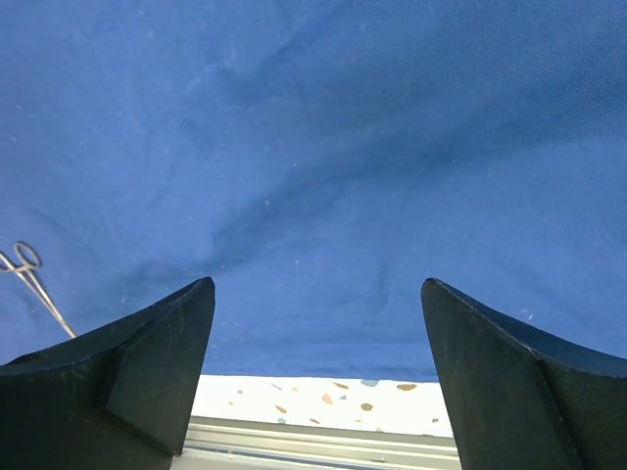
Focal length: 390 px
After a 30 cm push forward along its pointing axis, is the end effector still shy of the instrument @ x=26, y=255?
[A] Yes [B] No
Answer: B
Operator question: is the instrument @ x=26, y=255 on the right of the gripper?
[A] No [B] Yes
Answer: A
